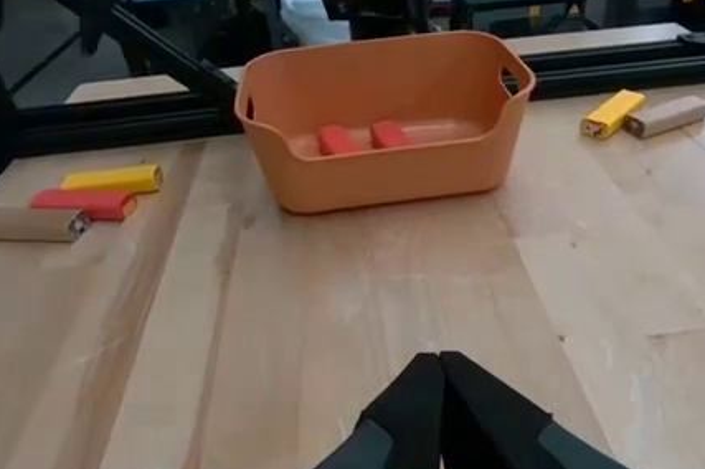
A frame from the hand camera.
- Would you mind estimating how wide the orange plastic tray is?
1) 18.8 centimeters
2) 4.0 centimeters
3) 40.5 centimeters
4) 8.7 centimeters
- 1) 18.8 centimeters
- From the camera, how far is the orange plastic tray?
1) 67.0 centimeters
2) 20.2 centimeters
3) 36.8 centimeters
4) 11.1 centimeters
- 3) 36.8 centimeters
